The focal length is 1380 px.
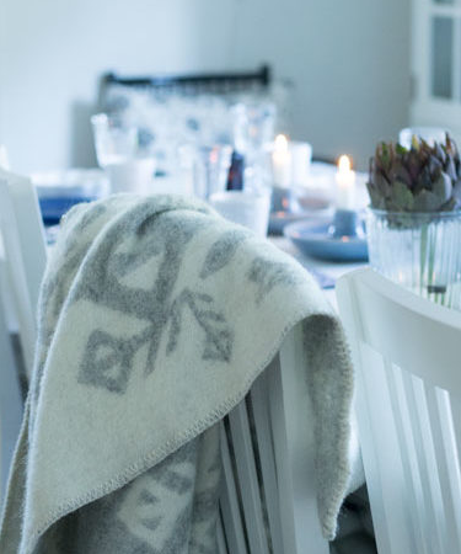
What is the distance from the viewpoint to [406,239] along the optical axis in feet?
5.69

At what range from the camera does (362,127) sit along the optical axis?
4342mm

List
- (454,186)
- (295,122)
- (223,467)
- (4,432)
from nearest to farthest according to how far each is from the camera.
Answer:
1. (223,467)
2. (454,186)
3. (4,432)
4. (295,122)

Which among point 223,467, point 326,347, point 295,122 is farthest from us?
point 295,122

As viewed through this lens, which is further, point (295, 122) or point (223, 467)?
point (295, 122)

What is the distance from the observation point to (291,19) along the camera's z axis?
418 cm

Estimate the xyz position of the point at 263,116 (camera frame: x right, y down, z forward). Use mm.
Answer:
(61, -295, 2527)

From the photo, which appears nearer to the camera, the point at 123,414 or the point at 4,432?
the point at 123,414

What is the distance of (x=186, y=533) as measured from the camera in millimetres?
1302

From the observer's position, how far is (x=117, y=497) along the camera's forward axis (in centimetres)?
129

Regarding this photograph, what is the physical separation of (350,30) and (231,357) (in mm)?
3212

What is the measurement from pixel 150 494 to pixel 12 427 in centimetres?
94

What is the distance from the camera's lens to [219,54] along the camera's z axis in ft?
13.5

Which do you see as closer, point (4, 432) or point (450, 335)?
point (450, 335)

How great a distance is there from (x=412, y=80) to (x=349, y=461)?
9.98 ft

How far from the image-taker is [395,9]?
4.32m

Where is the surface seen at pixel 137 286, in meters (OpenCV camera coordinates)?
(-0.09, 0.01, 1.27)

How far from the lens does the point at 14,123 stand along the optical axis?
151 inches

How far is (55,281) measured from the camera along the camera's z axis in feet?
4.56

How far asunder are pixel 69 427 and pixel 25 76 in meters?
2.68

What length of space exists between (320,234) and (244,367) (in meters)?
1.00

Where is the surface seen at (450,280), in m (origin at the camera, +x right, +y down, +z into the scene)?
(0.28, 0.00, 1.74)

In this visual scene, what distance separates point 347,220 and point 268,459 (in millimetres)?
849
